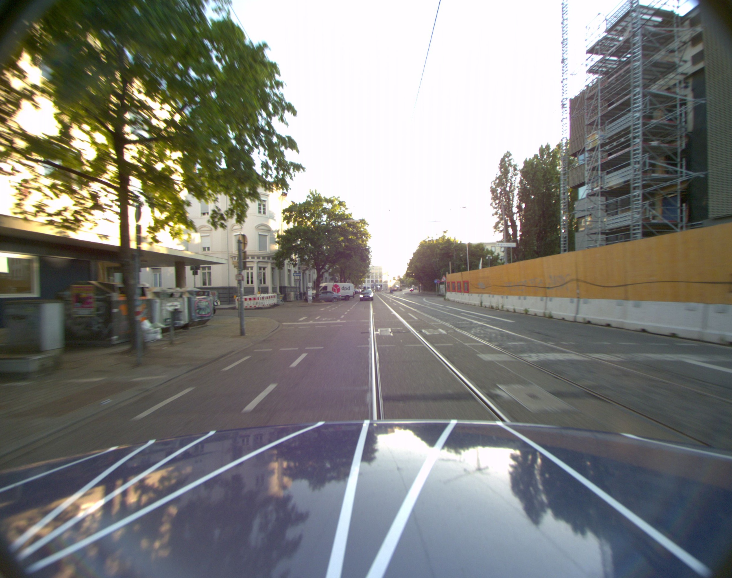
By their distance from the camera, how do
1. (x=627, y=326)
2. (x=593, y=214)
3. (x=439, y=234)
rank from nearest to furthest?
(x=627, y=326), (x=593, y=214), (x=439, y=234)

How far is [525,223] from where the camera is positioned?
132ft

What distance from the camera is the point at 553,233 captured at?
4374 centimetres

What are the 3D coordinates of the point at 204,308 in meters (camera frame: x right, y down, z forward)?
(-6.70, 0.69, 10.56)

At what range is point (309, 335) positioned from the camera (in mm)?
9575

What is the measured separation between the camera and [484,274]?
19937 millimetres

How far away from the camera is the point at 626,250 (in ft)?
28.7

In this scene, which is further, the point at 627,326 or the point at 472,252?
the point at 472,252

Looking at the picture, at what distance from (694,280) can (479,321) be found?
674cm

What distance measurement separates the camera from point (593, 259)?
10.0 metres

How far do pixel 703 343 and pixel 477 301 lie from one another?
14660 millimetres

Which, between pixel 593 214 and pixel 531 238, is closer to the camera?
pixel 593 214

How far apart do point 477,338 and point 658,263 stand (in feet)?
19.1

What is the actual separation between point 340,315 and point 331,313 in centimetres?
135

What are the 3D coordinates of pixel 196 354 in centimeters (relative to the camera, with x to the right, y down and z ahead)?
(-466, 172, 702)

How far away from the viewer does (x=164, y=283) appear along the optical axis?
28.0m

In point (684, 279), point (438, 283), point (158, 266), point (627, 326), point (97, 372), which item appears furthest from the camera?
point (438, 283)

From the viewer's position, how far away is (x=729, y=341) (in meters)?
6.22

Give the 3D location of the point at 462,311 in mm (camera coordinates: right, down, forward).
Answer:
(6386, 1325, 17209)

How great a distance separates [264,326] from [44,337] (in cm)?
705

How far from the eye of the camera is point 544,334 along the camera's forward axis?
8.86m

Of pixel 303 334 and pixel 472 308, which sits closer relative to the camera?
pixel 303 334

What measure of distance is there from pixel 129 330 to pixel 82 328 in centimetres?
192
